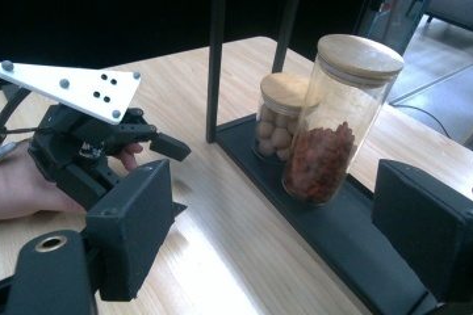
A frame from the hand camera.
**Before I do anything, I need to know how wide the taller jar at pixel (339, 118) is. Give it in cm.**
6.0 cm

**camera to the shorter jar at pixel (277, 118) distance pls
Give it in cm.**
30.1 cm

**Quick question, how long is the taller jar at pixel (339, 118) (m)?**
0.161 m

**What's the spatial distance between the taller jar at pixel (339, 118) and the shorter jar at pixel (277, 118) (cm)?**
8.3 cm

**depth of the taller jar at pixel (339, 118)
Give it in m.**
0.231 m

